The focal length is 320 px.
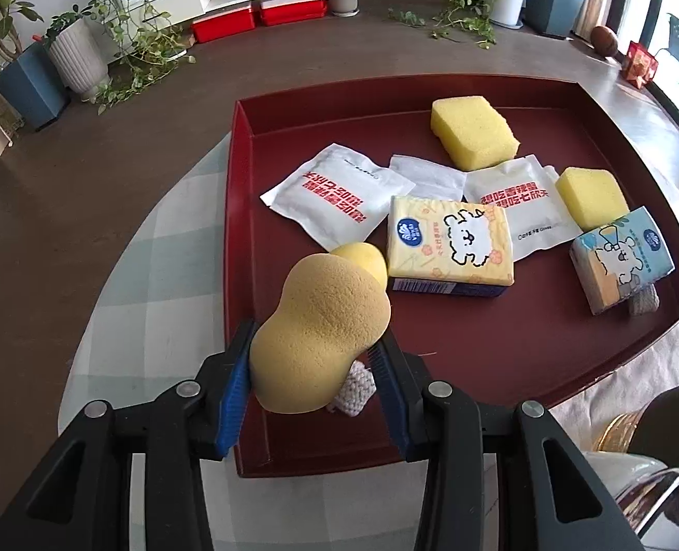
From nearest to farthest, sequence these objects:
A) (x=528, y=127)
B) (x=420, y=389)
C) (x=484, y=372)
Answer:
(x=420, y=389) < (x=484, y=372) < (x=528, y=127)

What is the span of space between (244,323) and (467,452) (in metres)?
0.09

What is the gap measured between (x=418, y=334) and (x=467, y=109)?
182mm

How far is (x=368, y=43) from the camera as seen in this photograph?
1.14m

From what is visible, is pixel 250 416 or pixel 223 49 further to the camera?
pixel 223 49

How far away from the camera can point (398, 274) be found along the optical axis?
0.550 feet

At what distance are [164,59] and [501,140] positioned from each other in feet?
5.34

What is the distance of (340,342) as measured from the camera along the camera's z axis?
0.10 metres

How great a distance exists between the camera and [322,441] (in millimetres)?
153

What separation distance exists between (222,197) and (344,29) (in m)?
1.51

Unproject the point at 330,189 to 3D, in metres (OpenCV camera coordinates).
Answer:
(-0.005, -0.058, 0.210)

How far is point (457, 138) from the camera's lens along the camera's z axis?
0.21 m

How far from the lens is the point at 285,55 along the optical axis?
3.717 ft

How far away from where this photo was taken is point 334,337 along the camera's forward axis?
96mm

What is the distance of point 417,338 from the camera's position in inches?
6.87

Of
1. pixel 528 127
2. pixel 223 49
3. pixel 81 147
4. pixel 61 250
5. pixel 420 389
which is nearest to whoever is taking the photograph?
pixel 420 389

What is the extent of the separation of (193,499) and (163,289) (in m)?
0.18

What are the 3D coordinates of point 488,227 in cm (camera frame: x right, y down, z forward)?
(8.9, -2.7, 17.4)

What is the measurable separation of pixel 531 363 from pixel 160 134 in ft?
4.13

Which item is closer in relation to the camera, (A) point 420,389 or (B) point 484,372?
(A) point 420,389

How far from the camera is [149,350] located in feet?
0.58

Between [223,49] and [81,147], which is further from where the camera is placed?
[223,49]

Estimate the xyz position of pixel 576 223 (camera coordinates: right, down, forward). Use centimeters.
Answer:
(17.4, -3.3, 18.4)
